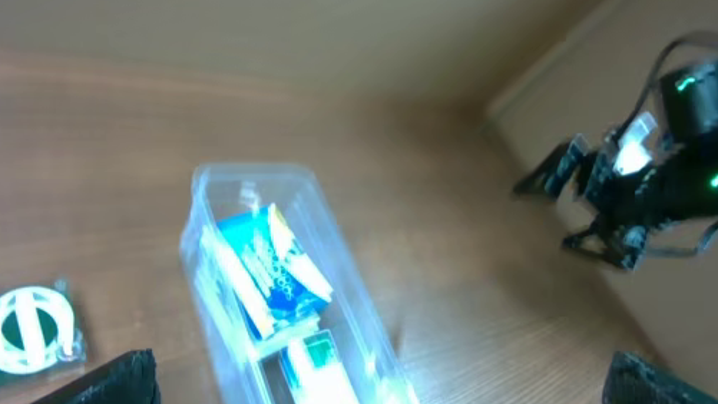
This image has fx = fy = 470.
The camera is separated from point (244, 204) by 49 centimetres.
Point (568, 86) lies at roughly 91 centimetres from the camera.
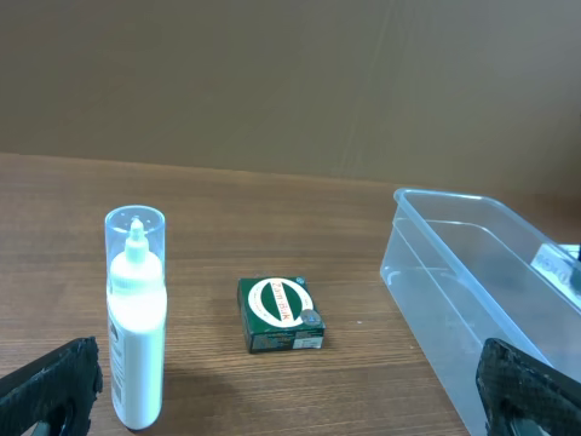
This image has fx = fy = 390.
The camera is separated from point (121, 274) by 20 centimetres.
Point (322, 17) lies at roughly 52 centimetres from the camera.
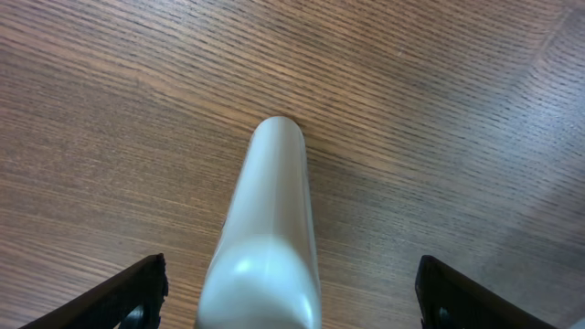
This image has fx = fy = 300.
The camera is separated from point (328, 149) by 15 centimetres.
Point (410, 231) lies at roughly 18 centimetres from the camera.
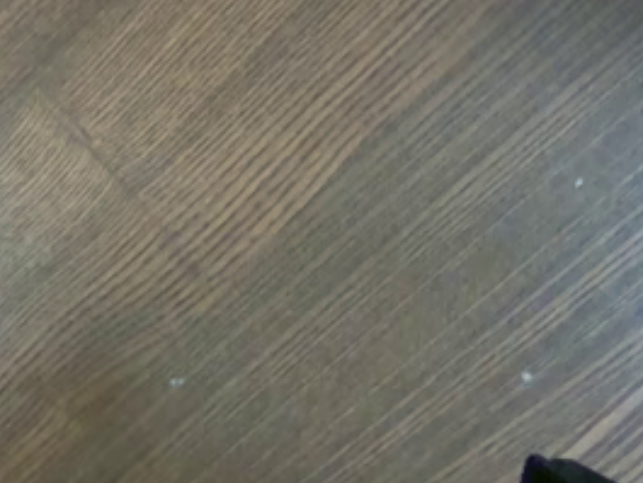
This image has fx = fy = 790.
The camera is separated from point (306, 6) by 28 centimetres.
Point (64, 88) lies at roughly 28 centimetres from the camera.
